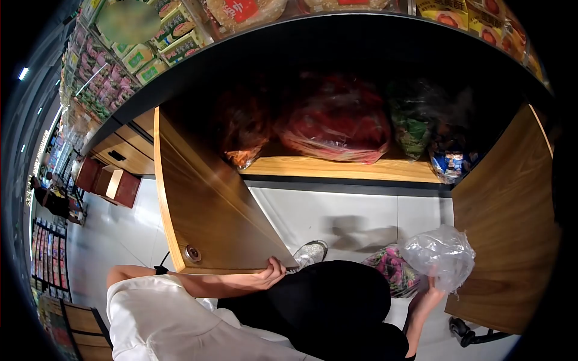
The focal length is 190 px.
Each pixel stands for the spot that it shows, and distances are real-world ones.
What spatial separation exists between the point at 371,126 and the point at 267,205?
51.0 centimetres

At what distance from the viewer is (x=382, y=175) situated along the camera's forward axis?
540mm

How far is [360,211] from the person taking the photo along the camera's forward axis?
63.7 centimetres

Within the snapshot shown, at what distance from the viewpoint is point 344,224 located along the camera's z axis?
634mm

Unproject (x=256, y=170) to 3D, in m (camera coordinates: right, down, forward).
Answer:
(-0.105, -0.043, 0.698)

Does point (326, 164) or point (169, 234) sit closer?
point (169, 234)

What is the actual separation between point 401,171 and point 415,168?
0.197 feet

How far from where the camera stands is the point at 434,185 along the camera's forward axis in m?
0.47

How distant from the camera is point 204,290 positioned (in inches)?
10.57

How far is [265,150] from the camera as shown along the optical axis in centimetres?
75.3

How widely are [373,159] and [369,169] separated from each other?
1.43 inches

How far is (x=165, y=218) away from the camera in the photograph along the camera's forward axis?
162 millimetres

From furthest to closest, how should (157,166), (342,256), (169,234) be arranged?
(342,256)
(157,166)
(169,234)

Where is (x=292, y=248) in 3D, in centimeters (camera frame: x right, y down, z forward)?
(3.2, 24.5, 65.0)

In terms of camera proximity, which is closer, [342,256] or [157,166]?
[157,166]

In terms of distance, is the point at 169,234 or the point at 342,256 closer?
the point at 169,234

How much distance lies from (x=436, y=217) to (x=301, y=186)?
0.54 m

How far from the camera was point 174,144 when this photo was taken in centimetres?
28.9

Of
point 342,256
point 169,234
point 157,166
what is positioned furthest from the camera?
point 342,256

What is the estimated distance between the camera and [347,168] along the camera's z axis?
22.99 inches

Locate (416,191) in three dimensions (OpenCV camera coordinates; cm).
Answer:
(43.4, 3.3, 49.8)

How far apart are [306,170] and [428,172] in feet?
1.43

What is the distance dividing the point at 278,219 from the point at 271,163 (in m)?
0.22
